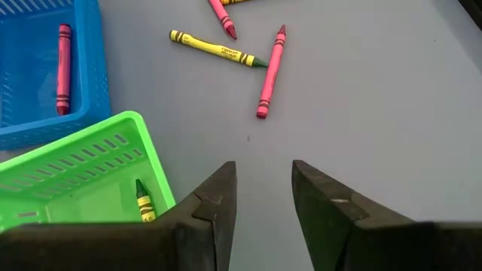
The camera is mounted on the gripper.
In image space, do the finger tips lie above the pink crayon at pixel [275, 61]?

No.

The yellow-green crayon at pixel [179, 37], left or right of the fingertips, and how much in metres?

Roughly 0.064 m to the left.

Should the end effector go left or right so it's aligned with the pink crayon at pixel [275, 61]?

Right!

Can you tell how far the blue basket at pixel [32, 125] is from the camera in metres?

0.138 m from the camera.

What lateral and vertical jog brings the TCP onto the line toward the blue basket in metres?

Correction is 0.129 m to the left and 0.012 m up.

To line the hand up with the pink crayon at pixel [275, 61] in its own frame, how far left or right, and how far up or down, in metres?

The alignment correction needed for the pink crayon at pixel [275, 61] in the tool frame is 0.019 m to the right and 0.041 m up.

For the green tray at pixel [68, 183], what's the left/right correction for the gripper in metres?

Estimate: 0.126 m to the left.

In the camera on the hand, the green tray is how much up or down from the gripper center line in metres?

Just 0.032 m down.

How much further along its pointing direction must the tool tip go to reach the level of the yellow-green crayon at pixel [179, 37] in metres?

Roughly 0.135 m.

